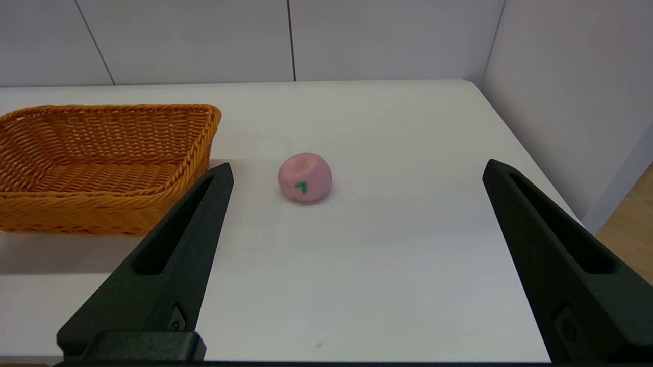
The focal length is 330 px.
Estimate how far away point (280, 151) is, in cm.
45.6
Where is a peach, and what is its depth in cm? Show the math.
Location: (305, 177)
Endpoints: (277, 178), (331, 178)
Size in the image = 331 − 277 = 54 px
Real size ≈ 5.9 cm
Distance from the camera = focal length × real size ÷ size in the image = 330 × 5.9 ÷ 54 = 36.1 cm
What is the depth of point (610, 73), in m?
0.351
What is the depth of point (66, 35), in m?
0.609
